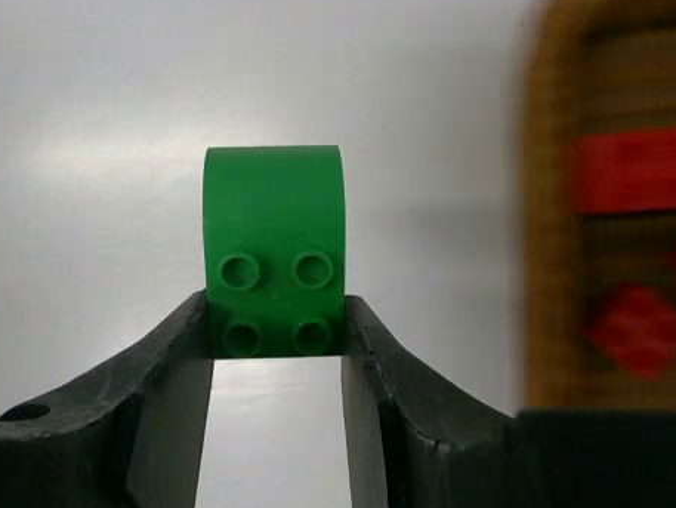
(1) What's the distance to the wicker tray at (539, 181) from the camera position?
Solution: about 9 inches
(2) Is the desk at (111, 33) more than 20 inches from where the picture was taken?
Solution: no
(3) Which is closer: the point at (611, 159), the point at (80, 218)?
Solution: the point at (611, 159)
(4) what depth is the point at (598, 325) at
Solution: about 11 inches
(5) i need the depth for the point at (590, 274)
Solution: about 11 inches
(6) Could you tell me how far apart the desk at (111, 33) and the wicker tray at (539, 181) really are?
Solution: about 9 inches
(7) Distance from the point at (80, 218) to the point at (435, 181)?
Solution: about 7 inches
